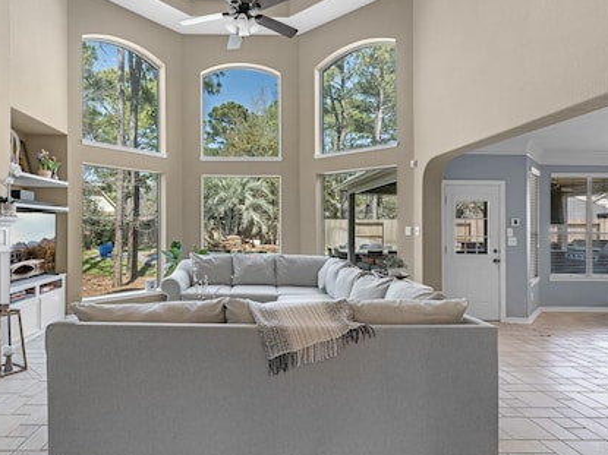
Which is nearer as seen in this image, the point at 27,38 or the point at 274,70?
the point at 27,38

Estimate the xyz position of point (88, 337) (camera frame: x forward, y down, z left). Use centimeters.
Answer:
(228, 57, 111)

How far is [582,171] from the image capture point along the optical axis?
26.5ft

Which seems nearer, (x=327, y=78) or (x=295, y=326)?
(x=295, y=326)

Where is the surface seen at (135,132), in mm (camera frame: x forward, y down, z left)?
(6963, -1463, 2598)

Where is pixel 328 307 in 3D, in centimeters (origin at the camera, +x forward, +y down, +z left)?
(255, 43, -12)

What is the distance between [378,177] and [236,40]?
2799 millimetres

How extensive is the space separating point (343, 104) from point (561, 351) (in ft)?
14.5

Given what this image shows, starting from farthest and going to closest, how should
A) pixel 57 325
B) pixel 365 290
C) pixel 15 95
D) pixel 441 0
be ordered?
pixel 441 0, pixel 15 95, pixel 365 290, pixel 57 325

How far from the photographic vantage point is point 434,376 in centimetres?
250

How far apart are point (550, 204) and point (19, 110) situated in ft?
25.1

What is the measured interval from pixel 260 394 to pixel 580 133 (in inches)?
232

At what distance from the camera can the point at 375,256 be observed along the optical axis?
21.9 feet

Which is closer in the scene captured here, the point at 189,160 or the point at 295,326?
the point at 295,326

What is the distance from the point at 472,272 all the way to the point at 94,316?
5735 mm

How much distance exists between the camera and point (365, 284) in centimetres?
393

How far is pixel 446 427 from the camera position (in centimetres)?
252

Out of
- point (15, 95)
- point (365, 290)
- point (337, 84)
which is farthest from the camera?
point (337, 84)

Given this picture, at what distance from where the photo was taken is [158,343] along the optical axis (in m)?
2.33

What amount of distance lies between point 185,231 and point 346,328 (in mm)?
5554

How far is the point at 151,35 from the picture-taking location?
7080 mm

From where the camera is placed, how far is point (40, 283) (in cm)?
501

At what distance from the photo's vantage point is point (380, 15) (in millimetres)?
6883
